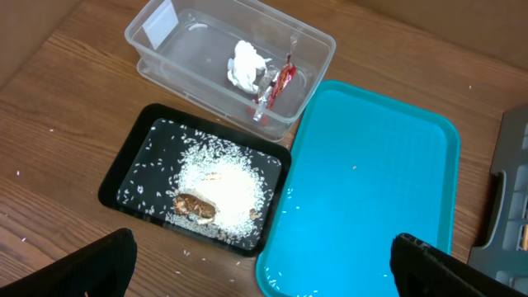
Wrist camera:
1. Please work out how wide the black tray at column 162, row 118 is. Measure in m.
Somewhere near 0.193 meters.
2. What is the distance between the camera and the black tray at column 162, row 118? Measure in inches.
Looks like 19.0 inches.
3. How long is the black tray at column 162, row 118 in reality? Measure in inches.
10.9 inches or so.
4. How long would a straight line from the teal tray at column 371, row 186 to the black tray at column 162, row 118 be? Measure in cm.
39.6 centimeters or so.
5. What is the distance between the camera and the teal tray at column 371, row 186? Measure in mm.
About 480 millimeters from the camera.
